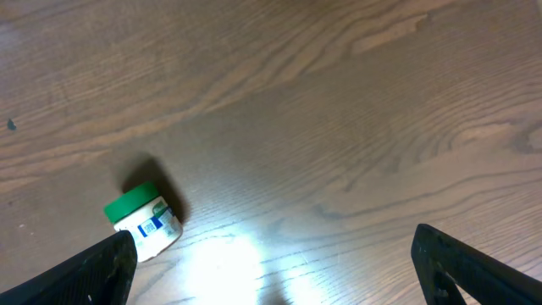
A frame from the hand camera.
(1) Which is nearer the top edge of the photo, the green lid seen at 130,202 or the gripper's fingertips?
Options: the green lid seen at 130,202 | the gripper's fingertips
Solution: the green lid seen at 130,202
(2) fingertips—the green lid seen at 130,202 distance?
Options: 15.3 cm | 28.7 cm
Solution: 28.7 cm
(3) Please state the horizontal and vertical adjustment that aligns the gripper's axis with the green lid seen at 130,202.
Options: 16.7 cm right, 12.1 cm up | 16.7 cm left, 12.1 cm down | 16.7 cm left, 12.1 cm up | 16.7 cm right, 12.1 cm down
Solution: 16.7 cm left, 12.1 cm down
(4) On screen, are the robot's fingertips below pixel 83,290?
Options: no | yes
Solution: no
